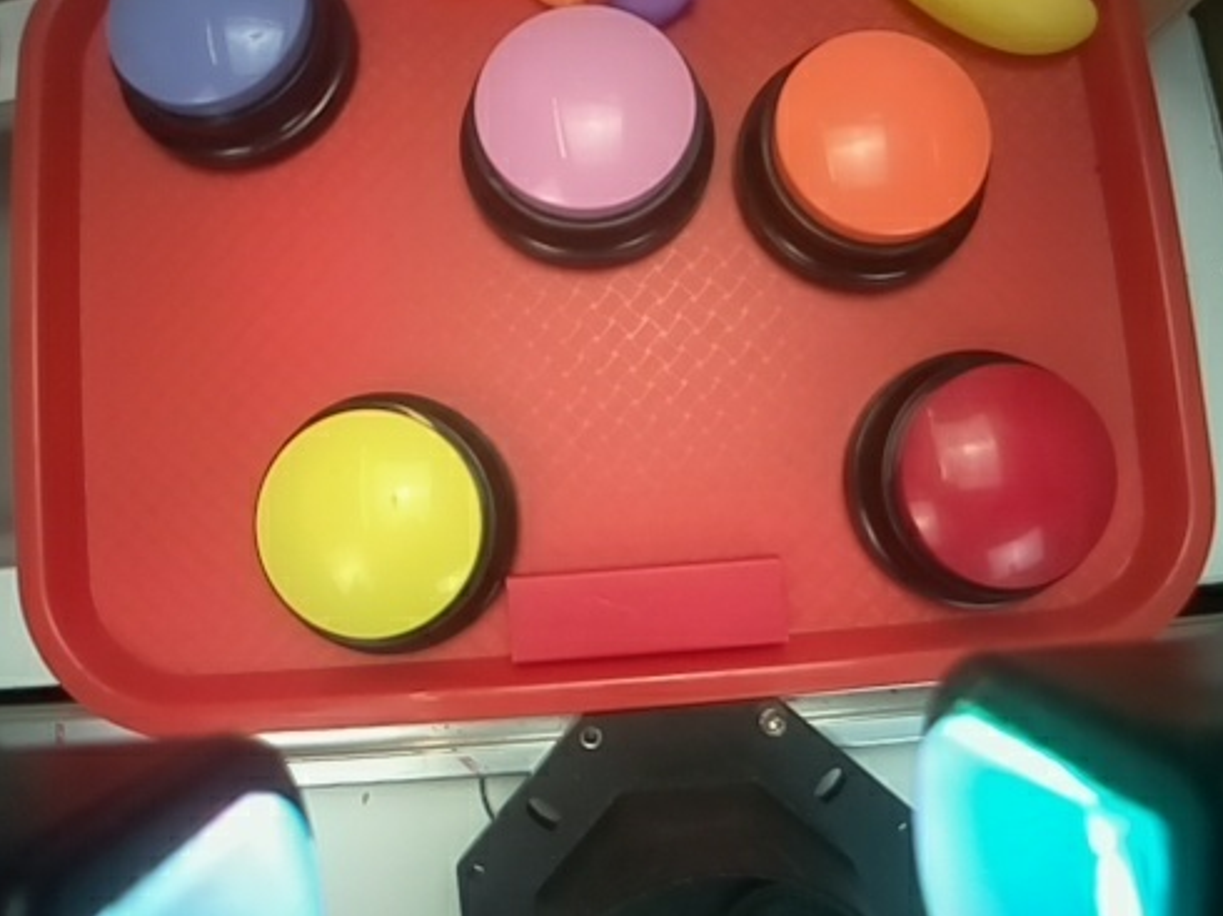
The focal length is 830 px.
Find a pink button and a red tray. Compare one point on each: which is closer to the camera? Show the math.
Pink button: pixel (585, 113), depth ≈ 25.5 cm
Red tray: pixel (121, 375), depth ≈ 28.1 cm
Depths: 25.5 < 28.1
Answer: pink button
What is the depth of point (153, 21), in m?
0.26
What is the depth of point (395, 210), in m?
0.29
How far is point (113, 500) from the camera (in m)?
0.28
